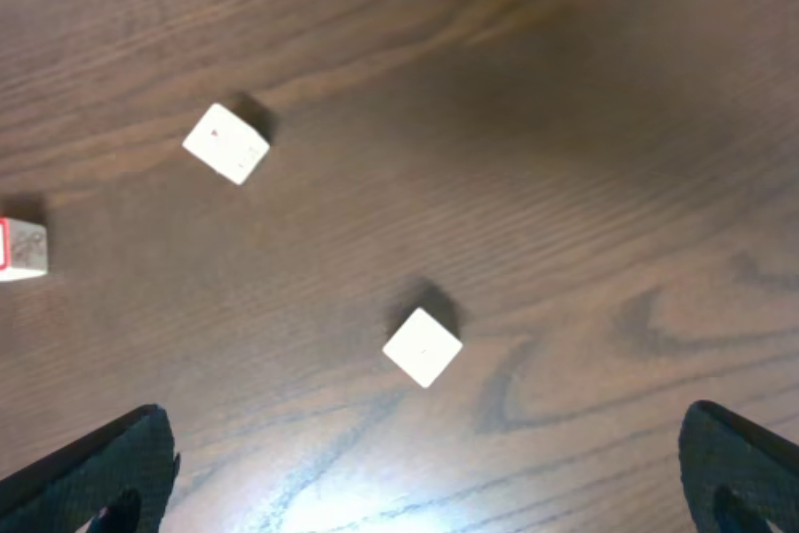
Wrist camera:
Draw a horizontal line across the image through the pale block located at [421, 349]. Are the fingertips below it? Yes.
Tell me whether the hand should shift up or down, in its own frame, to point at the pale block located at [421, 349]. Shift down.
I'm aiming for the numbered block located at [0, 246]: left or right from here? Left.
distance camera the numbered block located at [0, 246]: It's about 282 millimetres away.
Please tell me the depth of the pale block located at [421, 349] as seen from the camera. Close to 270 millimetres.
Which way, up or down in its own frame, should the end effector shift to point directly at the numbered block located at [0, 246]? Move the gripper down.
